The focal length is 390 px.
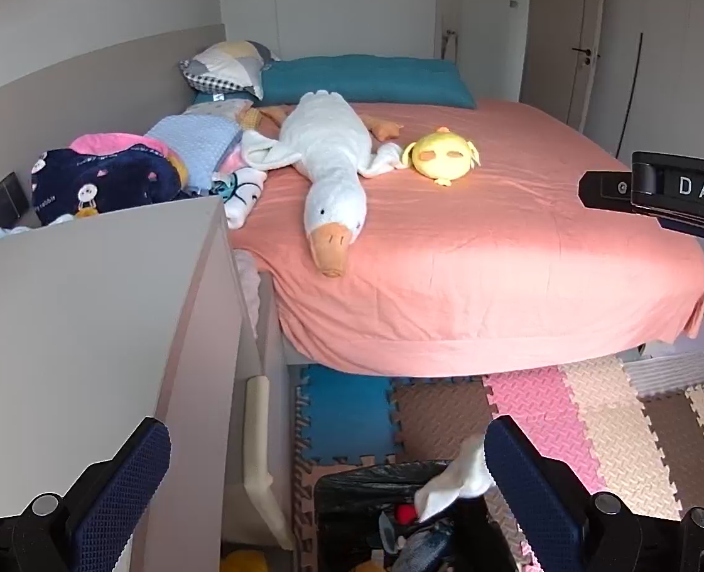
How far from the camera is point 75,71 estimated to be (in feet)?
2.276

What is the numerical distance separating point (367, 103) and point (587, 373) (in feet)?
4.896

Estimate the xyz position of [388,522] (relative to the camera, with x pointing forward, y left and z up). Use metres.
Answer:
(0.735, -0.087, -0.514)

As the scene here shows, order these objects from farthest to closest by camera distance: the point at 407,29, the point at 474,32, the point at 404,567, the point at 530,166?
the point at 474,32, the point at 407,29, the point at 530,166, the point at 404,567

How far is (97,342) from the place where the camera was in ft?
0.801

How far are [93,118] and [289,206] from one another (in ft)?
2.016

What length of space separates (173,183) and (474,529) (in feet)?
2.873

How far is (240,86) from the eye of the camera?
158.3cm

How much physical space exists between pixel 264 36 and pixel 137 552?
2987 millimetres

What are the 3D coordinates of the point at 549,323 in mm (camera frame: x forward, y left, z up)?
(970, -547, -91)

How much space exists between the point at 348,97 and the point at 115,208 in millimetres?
1466

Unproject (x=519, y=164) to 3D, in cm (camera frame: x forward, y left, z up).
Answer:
(123.2, -58.9, 43.6)

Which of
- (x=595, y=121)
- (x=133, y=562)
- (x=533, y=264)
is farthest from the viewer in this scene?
(x=595, y=121)

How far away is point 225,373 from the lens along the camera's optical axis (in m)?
0.389

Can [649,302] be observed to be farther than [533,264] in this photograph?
Yes

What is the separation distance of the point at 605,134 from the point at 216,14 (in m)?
2.725

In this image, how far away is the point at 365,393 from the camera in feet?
3.550

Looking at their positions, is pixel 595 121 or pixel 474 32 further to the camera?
pixel 474 32

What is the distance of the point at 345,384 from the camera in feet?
3.623

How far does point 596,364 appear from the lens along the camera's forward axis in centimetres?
113.7

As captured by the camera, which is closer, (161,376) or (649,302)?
(161,376)

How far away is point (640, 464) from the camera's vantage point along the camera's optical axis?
2.736 feet

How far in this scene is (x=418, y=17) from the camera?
7.867ft
